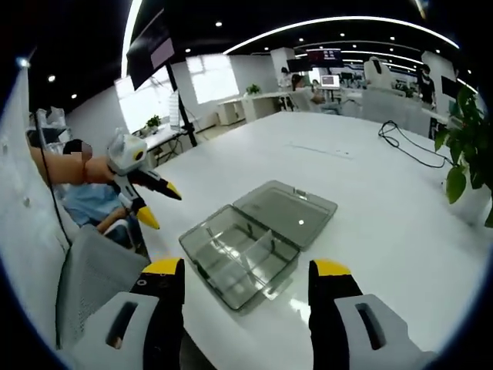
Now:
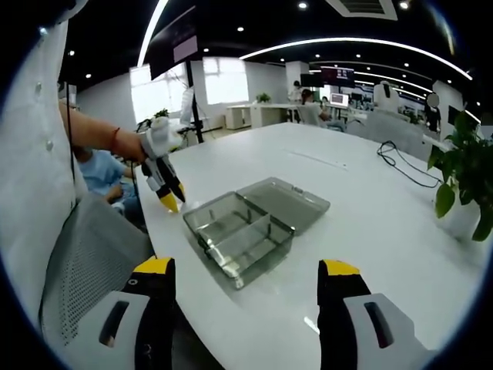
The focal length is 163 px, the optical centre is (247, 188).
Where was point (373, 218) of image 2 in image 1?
[385, 213]
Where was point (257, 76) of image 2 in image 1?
[244, 68]
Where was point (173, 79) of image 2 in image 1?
[159, 84]
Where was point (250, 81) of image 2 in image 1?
[238, 74]
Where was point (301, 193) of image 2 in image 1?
[304, 195]
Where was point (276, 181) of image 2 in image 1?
[277, 185]
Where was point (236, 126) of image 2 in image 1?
[231, 121]
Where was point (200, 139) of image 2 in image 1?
[194, 143]
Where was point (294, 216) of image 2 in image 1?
[299, 225]
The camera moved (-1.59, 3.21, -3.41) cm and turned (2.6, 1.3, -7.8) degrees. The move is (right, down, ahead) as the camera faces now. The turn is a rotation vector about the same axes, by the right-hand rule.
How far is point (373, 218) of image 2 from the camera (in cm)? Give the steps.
Same point in image 1: (385, 213)
Lens distortion: too large to triangulate
Depth ≈ 27.1 cm
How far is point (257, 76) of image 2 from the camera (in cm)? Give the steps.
Same point in image 1: (244, 68)
Lens distortion: too large to triangulate
Depth ≈ 516.7 cm
